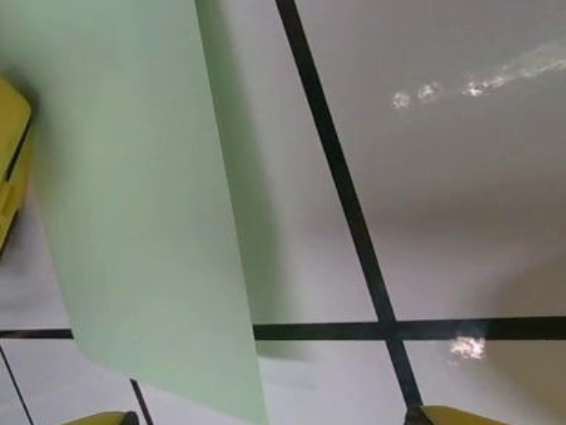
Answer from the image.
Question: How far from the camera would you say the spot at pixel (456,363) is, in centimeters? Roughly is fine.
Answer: 10 cm

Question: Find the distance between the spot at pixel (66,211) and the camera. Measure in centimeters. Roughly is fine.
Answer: 17 cm

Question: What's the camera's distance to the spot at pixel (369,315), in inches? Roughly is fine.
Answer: 4 in

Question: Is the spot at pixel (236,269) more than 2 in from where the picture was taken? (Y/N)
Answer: Y

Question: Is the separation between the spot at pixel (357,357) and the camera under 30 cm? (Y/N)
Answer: Y

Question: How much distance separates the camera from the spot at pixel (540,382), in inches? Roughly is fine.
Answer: 4 in

